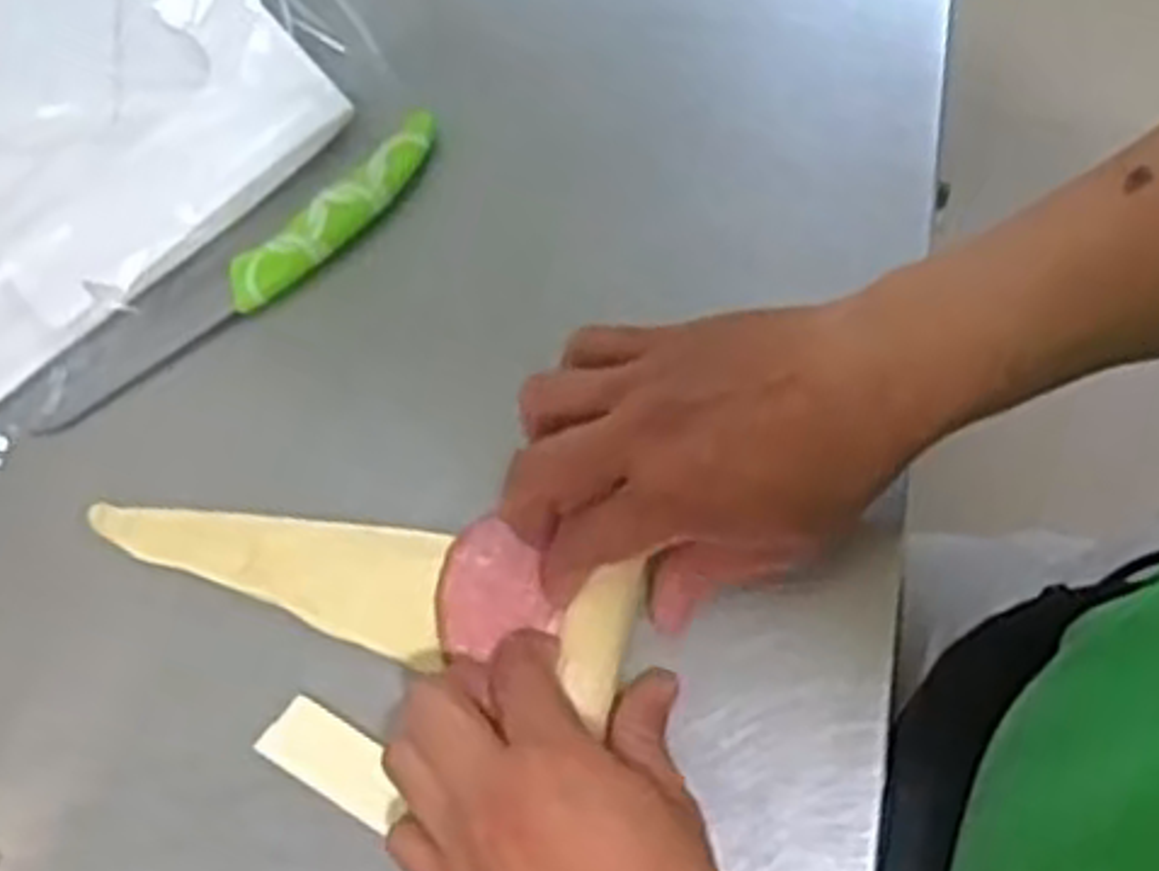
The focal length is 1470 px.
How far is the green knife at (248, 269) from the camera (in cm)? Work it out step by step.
Edges: (28, 433), (440, 138)
Actual size across the view ≈ 19.5 cm
Size in pixels = √((440 - 28)² + (433 - 138)²) = 507 px
Distance from the camera = focal length × actual size / size in pixels = 1470 × 19.5 / 507 = 56.5 cm
